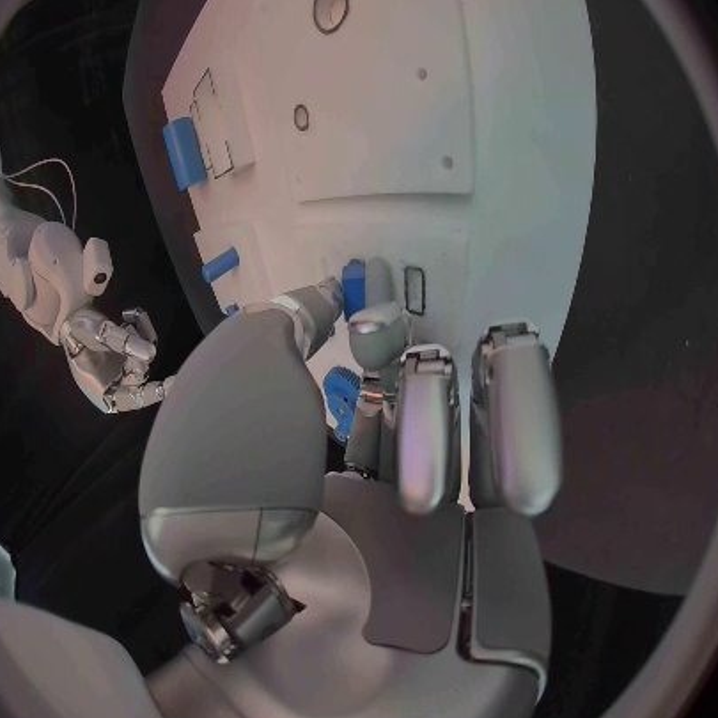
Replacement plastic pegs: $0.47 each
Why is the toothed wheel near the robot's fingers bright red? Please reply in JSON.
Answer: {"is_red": false, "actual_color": "blue"}
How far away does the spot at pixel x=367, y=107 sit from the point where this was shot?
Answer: ~8.7 cm
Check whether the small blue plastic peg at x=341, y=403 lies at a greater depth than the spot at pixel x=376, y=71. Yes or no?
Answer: yes
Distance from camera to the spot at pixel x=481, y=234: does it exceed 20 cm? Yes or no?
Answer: no
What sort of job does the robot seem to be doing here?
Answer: Handling parts on a task board
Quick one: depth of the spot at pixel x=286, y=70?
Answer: ~9.3 cm
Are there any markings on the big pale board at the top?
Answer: Yes, it has dark-outlined circles and a couple of small grey dots on it.
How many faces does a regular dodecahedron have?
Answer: 12 faces
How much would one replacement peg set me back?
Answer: $0.47
